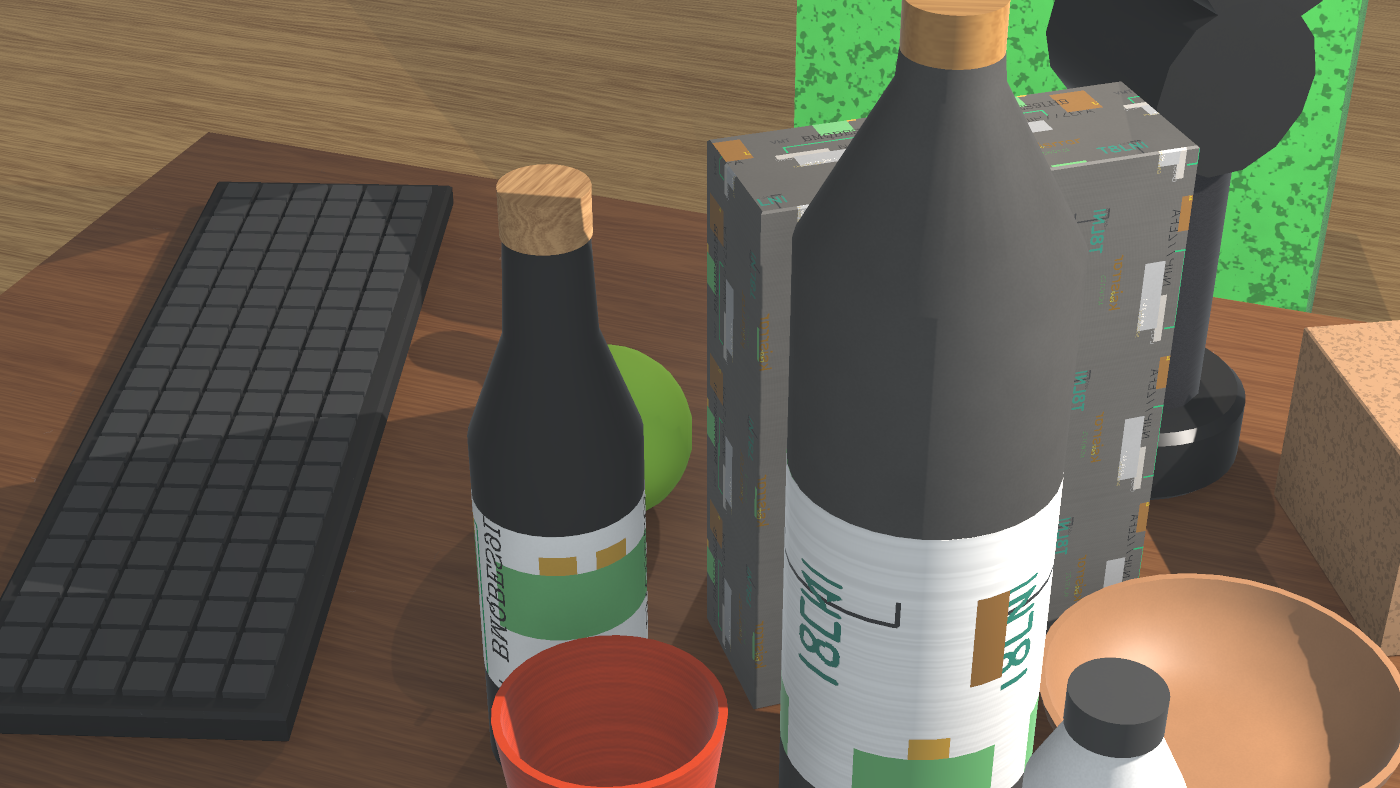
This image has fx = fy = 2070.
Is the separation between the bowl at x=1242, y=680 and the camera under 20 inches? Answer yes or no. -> no
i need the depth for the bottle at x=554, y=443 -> approx. 26.6 inches
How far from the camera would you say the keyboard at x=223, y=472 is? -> approx. 35.2 inches
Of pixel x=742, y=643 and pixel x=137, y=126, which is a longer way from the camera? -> pixel x=137, y=126
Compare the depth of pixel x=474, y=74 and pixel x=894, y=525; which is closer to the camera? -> pixel x=894, y=525
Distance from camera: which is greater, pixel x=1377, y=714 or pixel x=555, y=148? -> pixel x=555, y=148
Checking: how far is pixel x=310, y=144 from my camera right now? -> approx. 122.2 inches
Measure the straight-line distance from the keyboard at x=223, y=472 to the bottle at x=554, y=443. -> approx. 10.7 inches
